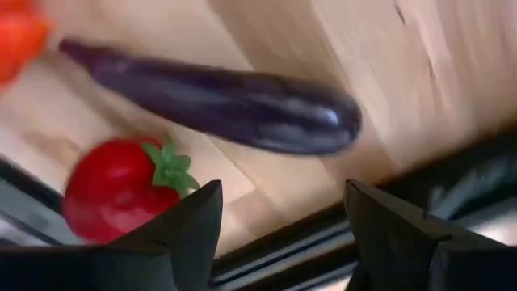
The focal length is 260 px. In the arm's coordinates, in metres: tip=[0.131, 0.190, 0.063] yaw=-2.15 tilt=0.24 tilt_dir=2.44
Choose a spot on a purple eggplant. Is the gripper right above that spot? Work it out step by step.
Purple eggplant: pixel (280, 114)
Where the gripper would land: (285, 142)
Gap right in the picture ≈ -0.003 m
Gap up in the picture ≈ 0.016 m
Picture right, in the arm's axes = (cos(yaw), sin(yaw)) = (cos(-2.15), sin(-2.15)) = (-0.547, -0.837)
Picture up, in the arm's axes = (-sin(yaw), cos(yaw)) = (0.837, -0.547)
Move = gap right × picture right + gap up × picture up = -0.003 × (-0.547, -0.837) + 0.016 × (0.837, -0.547) = (0.015, -0.006) m
Target = tip + move = (0.131, 0.190) + (0.015, -0.006) = (0.146, 0.184) m
Length of the move = √(0.015² + (-0.006)²) = 0.016 m
Lined up (within 0.02 m)? 0.016 < 0.02, so yes
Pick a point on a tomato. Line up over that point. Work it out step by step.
Tomato: pixel (130, 181)
Where the gripper would land: (285, 142)
Gap right in the picture ≈ -0.083 m
Gap up in the picture ≈ -0.018 m
Picture right, in the arm's axes = (cos(yaw), sin(yaw)) = (cos(-2.15), sin(-2.15)) = (-0.547, -0.837)
Picture up, in the arm's axes = (-sin(yaw), cos(yaw)) = (0.837, -0.547)
Move = gap right × picture right + gap up × picture up = -0.083 × (-0.547, -0.837) + (-0.018) × (0.837, -0.547) = (0.030, 0.079) m
Target = tip + move = (0.131, 0.190) + (0.030, 0.079) = (0.161, 0.269) m
Length of the move = √(0.030² + 0.079²) = 0.085 m
Lined up before the move (within 0.02 m)? 0.085 ≥ 0.02, so no
